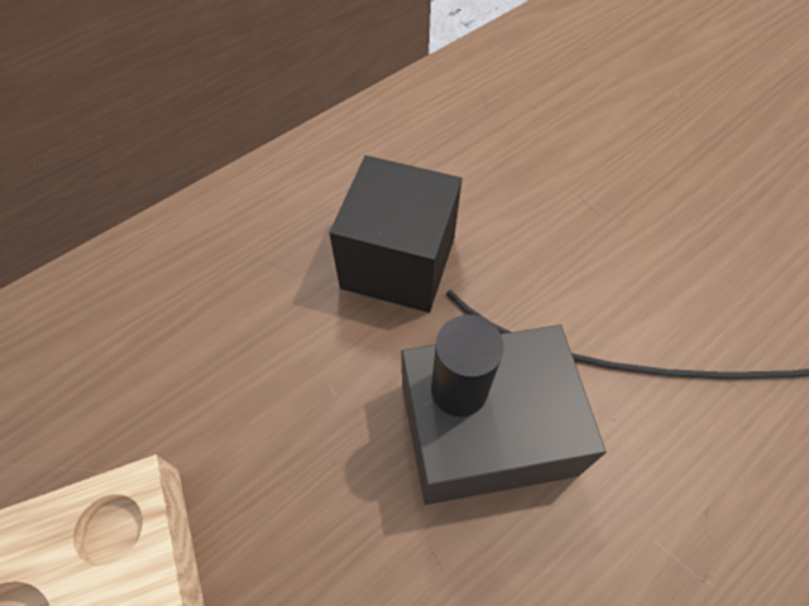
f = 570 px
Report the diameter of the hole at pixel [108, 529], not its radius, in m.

About 0.023 m.

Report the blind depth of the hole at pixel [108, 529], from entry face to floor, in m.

About 0.008 m.

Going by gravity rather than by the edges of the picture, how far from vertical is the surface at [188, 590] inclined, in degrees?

About 0°.

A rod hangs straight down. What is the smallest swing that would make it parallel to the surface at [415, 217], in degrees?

About 90°.

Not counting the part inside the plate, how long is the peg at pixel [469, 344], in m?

About 0.037 m.

